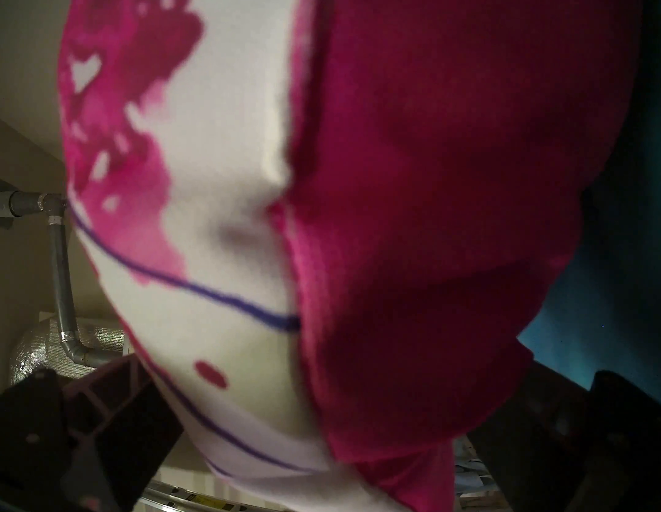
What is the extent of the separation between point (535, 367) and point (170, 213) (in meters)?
0.09

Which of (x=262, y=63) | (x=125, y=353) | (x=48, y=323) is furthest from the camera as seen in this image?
(x=48, y=323)

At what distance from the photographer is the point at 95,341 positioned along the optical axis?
4.852ft

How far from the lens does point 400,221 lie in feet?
0.13

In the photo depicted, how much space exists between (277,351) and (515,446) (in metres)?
0.06

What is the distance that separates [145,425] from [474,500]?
1660 millimetres

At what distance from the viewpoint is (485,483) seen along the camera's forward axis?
94.7 cm

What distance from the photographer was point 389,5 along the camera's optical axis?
0.03 metres

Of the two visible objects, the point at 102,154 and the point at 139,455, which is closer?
the point at 102,154

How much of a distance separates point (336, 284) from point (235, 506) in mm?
1403

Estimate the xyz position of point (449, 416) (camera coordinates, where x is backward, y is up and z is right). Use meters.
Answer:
(-0.054, -0.030, 0.023)

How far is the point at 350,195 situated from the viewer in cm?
3.7

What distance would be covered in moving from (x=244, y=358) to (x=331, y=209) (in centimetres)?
2.5

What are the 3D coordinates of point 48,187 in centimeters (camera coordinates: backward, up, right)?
(-184.5, 50.8, -208.6)

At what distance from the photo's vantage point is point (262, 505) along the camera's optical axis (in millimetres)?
1105

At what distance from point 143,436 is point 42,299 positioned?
2.70 metres

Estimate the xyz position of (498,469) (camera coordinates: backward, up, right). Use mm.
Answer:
(-66, -54, 43)

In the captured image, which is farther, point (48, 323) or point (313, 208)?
point (48, 323)

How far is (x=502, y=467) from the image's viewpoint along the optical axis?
65mm

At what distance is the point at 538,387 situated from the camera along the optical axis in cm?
6.5

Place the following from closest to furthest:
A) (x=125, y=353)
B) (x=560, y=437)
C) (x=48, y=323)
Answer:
(x=560, y=437) → (x=125, y=353) → (x=48, y=323)

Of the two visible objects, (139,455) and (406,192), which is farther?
(139,455)

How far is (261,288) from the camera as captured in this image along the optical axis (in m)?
0.04
